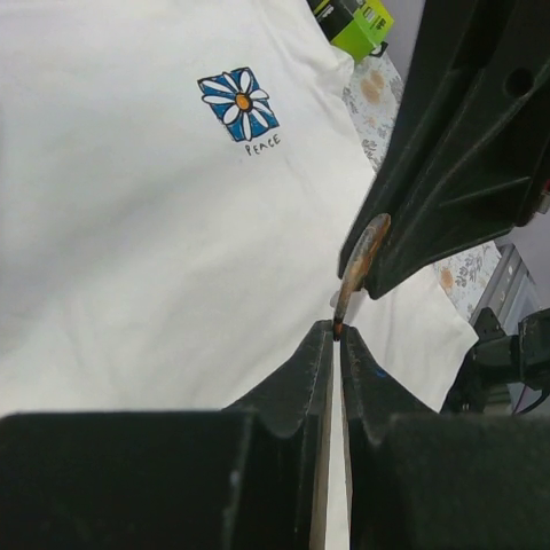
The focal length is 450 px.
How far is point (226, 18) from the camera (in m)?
0.470
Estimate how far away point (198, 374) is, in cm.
33.9
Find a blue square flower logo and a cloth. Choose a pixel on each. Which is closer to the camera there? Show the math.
Blue square flower logo: pixel (236, 97), depth ≈ 44.9 cm
Cloth: pixel (178, 172), depth ≈ 37.7 cm
Compare the depths: 37.7 < 44.9
Closer to the camera: cloth
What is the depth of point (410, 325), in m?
0.543
